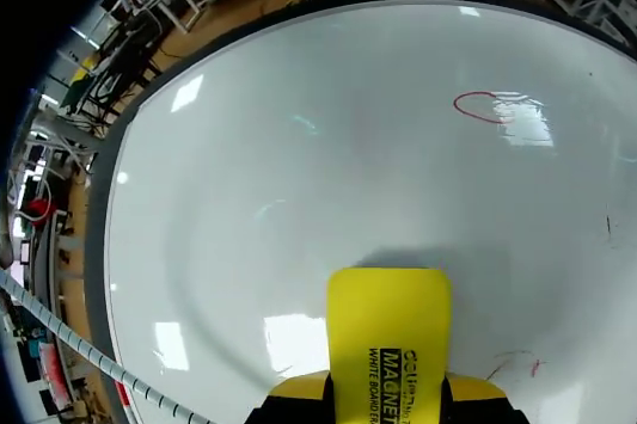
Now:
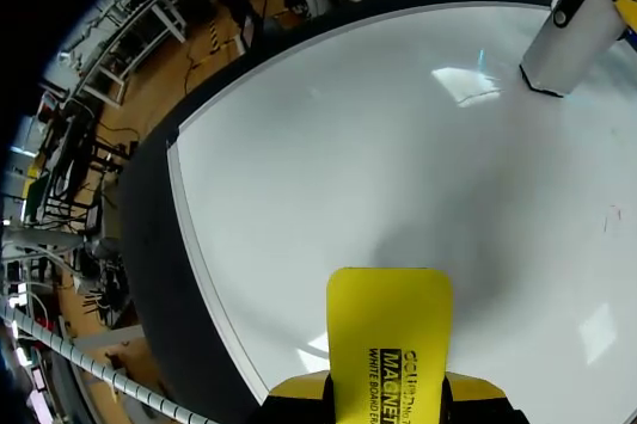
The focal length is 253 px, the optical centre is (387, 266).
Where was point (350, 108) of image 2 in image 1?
[210, 129]
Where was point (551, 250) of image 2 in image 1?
hidden
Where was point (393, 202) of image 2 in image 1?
[190, 246]
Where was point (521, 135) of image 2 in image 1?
[376, 194]
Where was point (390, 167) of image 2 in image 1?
[201, 207]
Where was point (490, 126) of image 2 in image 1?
[329, 171]
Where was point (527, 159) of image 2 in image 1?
[362, 236]
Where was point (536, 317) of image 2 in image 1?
out of view
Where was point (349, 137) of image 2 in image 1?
[193, 164]
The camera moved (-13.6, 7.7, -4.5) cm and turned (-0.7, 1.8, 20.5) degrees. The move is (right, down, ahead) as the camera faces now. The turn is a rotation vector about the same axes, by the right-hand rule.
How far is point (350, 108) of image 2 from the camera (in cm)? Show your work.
In image 1: (210, 129)
Lens distortion: too large to triangulate
Depth by eye ≈ 17.4 cm
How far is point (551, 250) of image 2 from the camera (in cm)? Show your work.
In image 1: hidden, so can't triangulate
Depth by eye ≈ 16.9 cm
